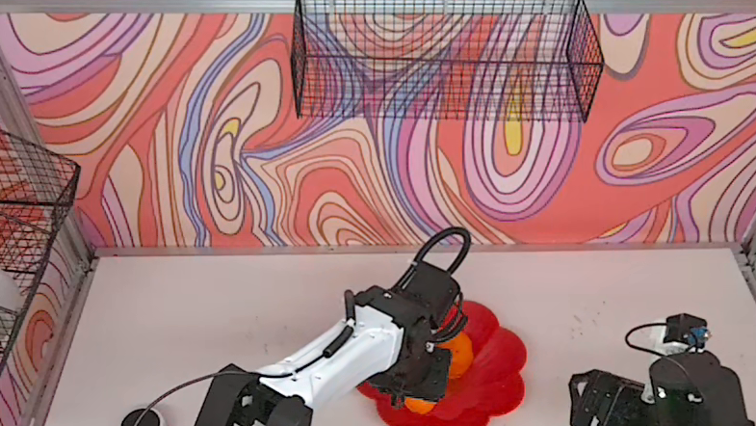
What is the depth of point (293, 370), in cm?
63.3
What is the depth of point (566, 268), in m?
1.229
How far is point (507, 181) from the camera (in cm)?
118.5
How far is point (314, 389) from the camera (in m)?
0.623
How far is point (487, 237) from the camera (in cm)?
127.1
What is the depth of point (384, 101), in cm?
107.4
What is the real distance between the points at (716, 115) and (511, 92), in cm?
32.6
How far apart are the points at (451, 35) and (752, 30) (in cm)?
42.2
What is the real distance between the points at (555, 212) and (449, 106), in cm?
28.3
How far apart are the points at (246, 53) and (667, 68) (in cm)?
61.4
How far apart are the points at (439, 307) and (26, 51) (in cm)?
69.0
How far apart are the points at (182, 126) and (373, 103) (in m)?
0.298
